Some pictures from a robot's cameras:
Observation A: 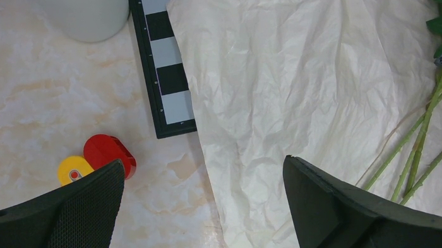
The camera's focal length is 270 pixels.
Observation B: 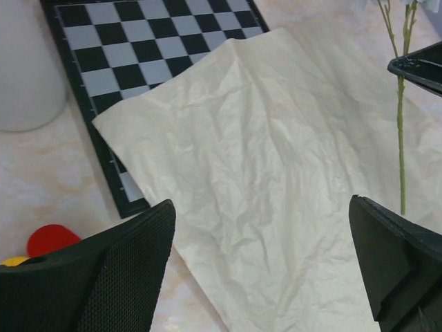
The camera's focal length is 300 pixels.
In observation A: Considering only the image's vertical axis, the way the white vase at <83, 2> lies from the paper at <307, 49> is up.
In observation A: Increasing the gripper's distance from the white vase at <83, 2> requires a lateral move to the right.
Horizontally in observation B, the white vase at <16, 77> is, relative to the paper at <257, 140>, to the left.
